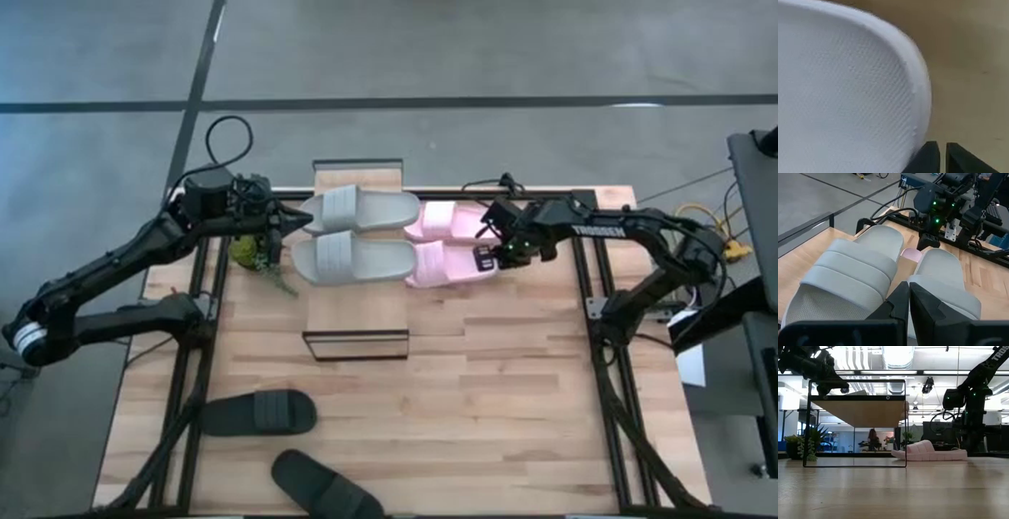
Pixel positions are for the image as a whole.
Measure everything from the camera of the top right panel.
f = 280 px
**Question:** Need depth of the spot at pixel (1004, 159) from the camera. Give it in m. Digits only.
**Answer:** 0.122

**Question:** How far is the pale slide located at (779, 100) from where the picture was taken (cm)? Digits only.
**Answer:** 13.4

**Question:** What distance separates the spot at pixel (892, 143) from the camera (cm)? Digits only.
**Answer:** 12.6

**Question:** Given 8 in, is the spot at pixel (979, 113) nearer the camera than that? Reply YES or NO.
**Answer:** YES

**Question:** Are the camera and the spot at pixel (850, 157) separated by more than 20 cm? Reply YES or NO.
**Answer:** NO

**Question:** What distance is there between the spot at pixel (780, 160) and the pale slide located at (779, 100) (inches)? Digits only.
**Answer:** 1.2

